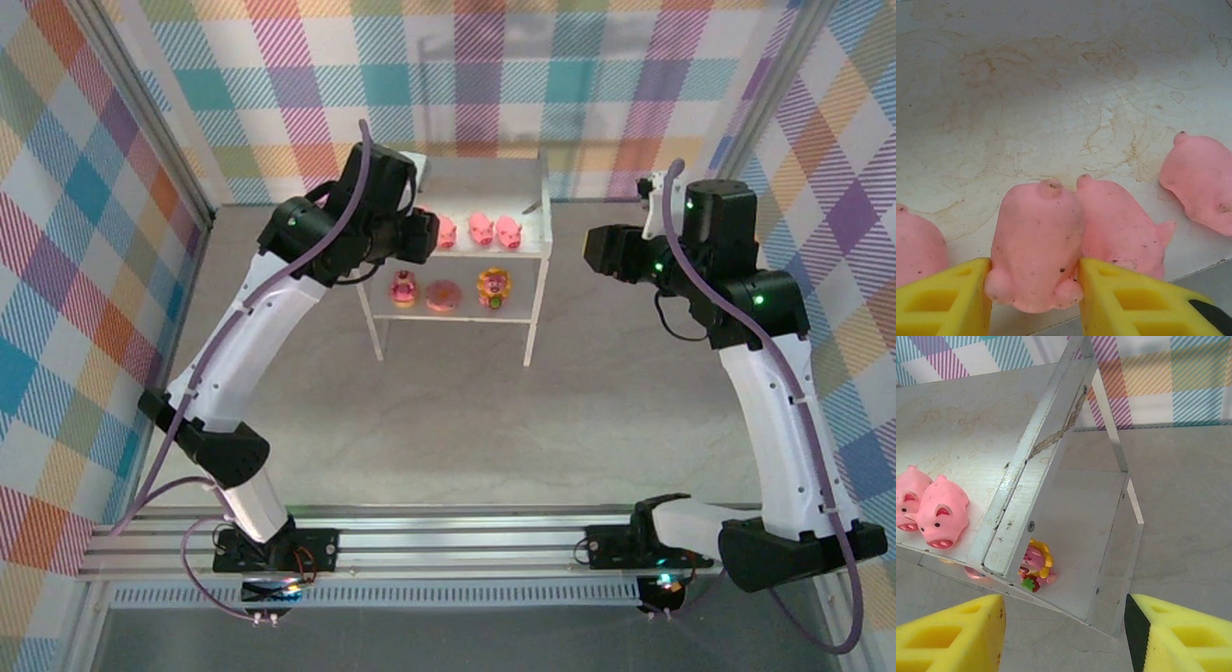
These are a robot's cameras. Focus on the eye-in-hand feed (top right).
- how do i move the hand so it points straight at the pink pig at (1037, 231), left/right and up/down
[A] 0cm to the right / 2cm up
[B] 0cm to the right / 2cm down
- [A] 0cm to the right / 2cm up
